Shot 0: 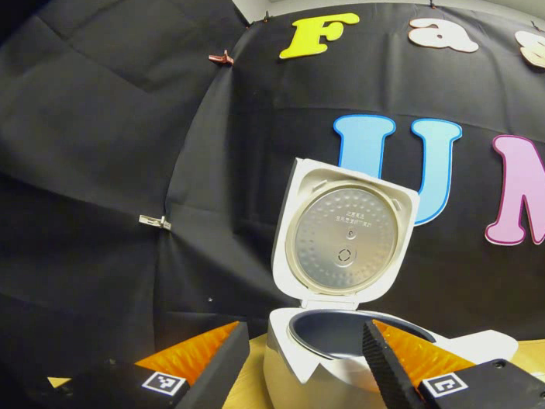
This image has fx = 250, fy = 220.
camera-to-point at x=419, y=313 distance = 499 mm.
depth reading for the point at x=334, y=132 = 653 mm.
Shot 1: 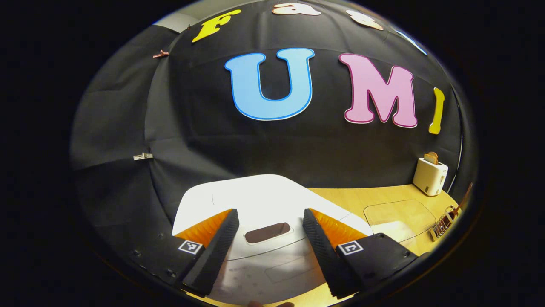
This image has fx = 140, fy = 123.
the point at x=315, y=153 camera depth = 499 mm.
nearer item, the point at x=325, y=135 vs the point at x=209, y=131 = The point at x=325, y=135.
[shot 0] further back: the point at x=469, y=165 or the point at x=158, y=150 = The point at x=158, y=150.
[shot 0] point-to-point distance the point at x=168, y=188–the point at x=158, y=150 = 130 mm.
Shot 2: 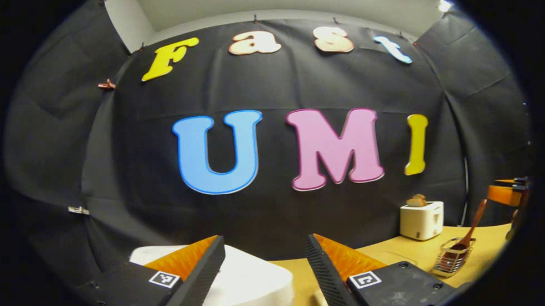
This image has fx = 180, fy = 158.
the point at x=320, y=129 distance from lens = 596 mm.
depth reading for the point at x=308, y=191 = 579 mm.
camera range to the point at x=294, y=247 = 560 mm.
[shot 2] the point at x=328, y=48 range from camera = 699 mm.
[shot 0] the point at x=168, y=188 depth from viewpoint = 682 mm.
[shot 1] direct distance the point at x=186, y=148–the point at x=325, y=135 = 645 mm.
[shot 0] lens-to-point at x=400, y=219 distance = 402 mm.
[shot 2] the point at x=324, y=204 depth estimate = 575 mm.
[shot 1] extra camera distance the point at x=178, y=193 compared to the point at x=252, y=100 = 91 mm.
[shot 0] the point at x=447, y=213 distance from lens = 480 mm.
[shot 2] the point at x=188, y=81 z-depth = 682 mm.
